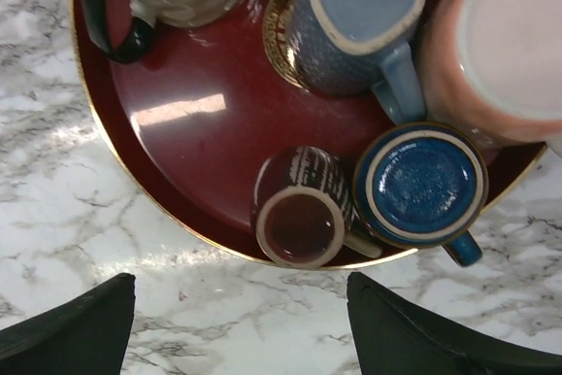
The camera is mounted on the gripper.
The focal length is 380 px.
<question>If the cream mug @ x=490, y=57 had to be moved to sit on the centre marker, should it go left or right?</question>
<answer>left</answer>
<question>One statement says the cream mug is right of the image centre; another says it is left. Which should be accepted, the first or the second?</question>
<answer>the first</answer>
